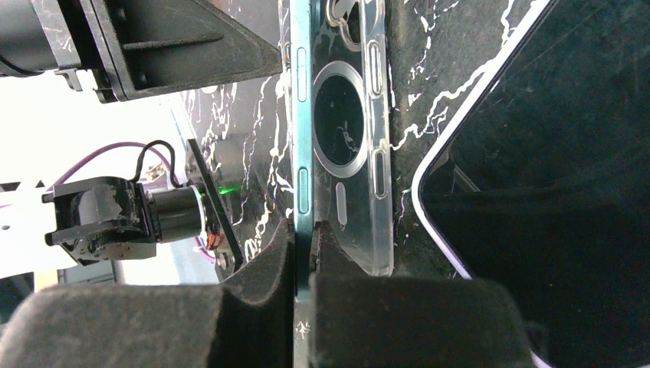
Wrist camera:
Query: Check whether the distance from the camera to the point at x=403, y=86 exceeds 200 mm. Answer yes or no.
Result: No.
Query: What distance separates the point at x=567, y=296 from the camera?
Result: The point at x=567, y=296 sits about 82 mm away.
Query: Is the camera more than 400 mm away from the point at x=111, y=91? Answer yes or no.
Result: No.
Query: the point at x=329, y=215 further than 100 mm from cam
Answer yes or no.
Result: Yes.
